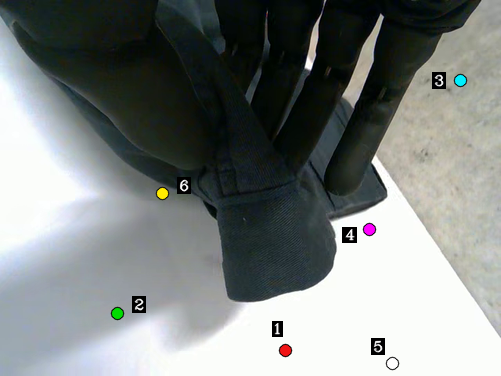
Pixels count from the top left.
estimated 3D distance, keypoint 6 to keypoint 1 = 13.9 cm.
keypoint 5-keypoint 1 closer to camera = Keypoint 1.
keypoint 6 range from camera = 21.6 cm.
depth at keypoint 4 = 41.3 cm.
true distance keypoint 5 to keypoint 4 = 16.9 cm.
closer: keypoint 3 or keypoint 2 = Keypoint 2.
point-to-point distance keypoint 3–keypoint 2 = 62.7 cm.
